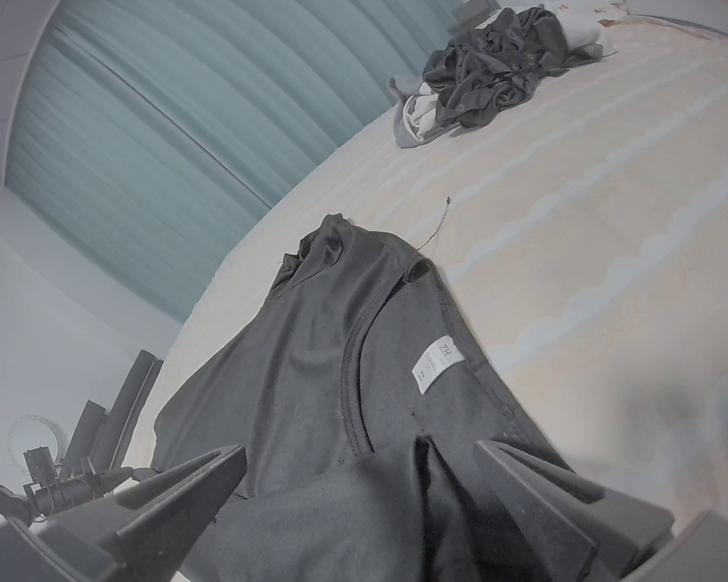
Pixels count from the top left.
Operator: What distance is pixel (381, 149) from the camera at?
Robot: 53.9 cm
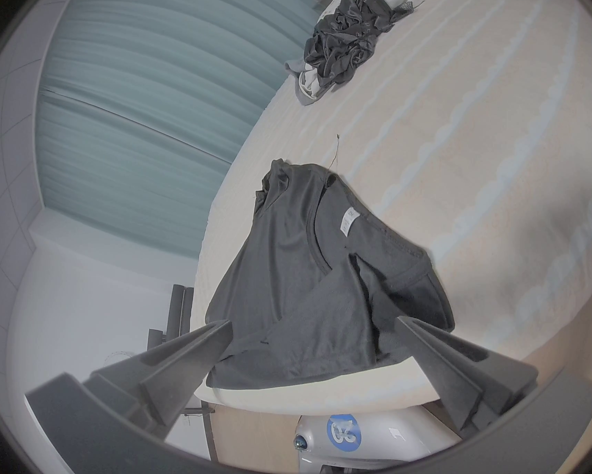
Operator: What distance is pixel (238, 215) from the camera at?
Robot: 60.9 cm
